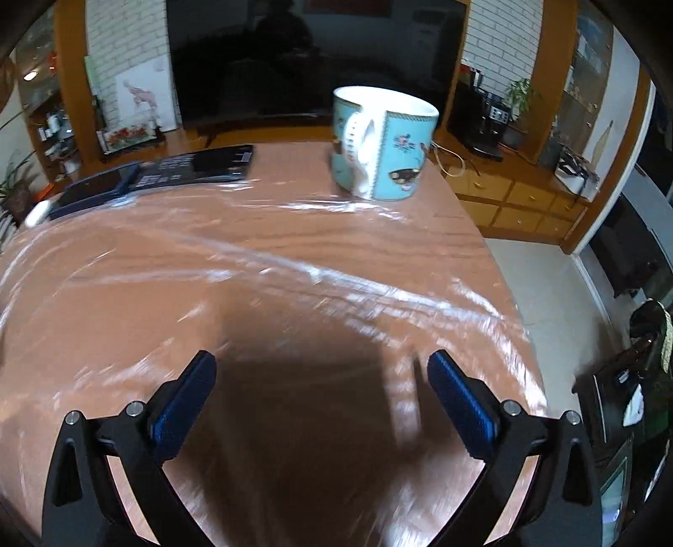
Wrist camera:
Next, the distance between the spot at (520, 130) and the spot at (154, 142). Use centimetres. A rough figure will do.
approximately 209 cm
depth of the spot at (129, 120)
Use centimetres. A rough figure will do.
approximately 86 cm
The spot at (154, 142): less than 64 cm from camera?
no
